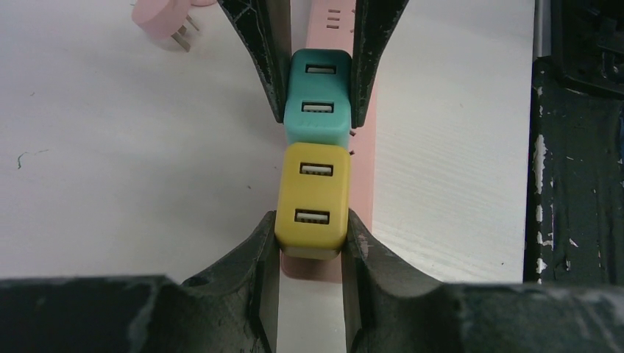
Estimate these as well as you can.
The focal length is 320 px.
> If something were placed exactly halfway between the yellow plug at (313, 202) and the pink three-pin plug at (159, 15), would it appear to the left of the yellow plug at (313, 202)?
yes
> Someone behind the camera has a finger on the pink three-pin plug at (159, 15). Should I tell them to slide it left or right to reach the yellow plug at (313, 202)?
right
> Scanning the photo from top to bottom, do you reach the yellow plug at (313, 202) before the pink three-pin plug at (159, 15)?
no
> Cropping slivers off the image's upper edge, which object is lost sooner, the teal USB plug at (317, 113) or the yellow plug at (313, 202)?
the teal USB plug
